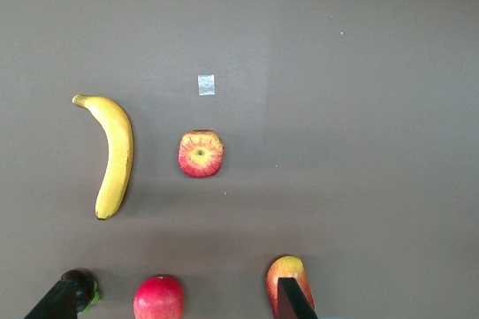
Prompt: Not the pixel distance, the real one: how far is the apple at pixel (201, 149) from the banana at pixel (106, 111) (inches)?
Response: 6 inches

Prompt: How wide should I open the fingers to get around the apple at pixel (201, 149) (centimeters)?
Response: 6 centimeters

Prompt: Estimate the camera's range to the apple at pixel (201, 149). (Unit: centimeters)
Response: 47 centimeters

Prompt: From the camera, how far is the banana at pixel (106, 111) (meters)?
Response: 0.50 meters

